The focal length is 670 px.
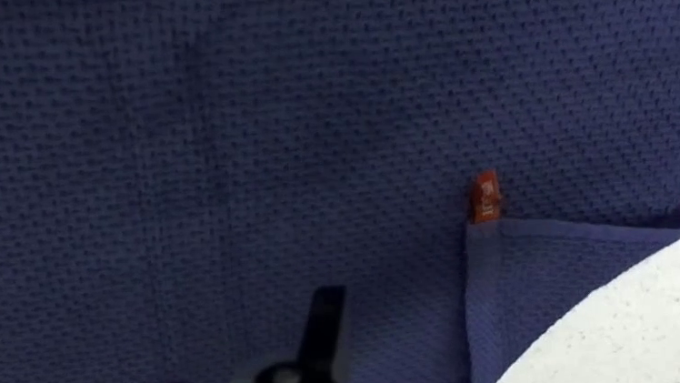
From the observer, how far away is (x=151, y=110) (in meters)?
0.228

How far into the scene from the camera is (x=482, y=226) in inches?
10.86

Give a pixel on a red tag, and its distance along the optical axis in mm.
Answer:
[485,196], 268 mm

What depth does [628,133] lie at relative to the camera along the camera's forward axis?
0.860 feet

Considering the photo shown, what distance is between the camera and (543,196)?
0.274 metres

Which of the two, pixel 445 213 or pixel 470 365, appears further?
pixel 470 365

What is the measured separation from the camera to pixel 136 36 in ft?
0.703

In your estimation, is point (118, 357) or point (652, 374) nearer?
point (118, 357)

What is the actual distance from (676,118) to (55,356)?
272mm

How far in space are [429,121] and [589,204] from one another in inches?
3.47

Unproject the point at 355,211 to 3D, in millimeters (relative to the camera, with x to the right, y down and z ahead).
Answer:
(6, 8, 265)

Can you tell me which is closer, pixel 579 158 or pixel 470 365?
pixel 579 158

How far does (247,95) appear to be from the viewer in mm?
231

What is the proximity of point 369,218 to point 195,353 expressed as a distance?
3.89 inches

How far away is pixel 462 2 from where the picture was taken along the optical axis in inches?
8.77

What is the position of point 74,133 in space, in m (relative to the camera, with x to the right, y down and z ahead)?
(-0.086, -0.019, 0.229)

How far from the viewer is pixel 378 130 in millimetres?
246
